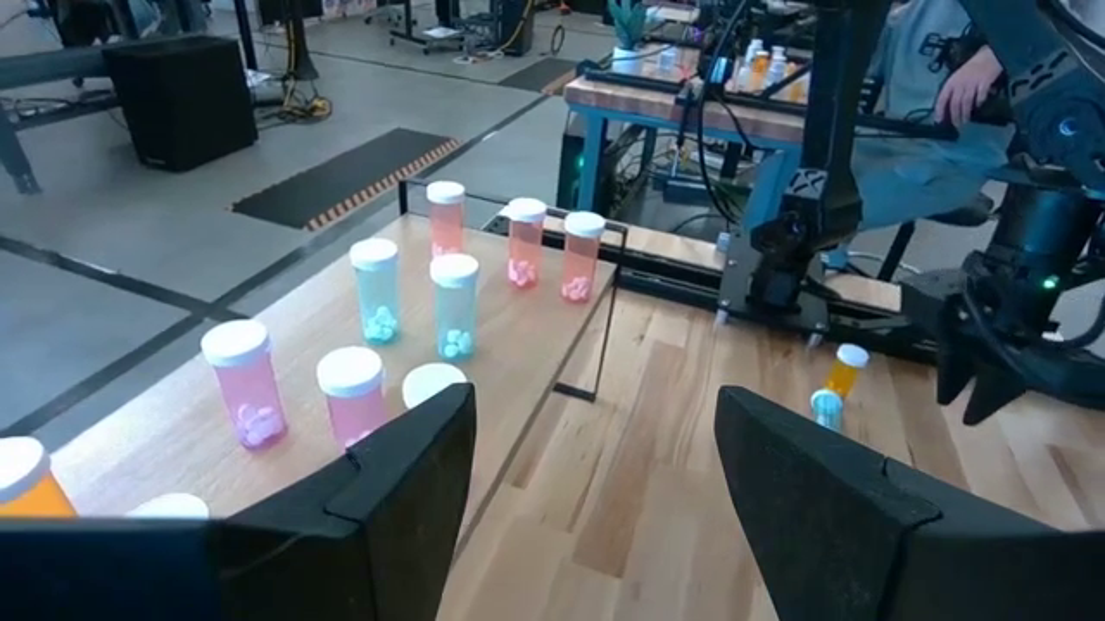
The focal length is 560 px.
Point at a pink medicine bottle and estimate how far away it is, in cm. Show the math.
Pixel: (584, 225)
Endpoints: (580, 303), (585, 213)
Apparent span = sqrt((585 - 580)^2 + (303 - 213)^2) = 90 px
Actual span: about 6.5 cm
Depth = focal length * actual span / apparent span = 560 * 6.5 / 90 = 40.4 cm
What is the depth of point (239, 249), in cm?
235.7
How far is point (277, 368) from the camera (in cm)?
31.6
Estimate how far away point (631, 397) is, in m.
0.544
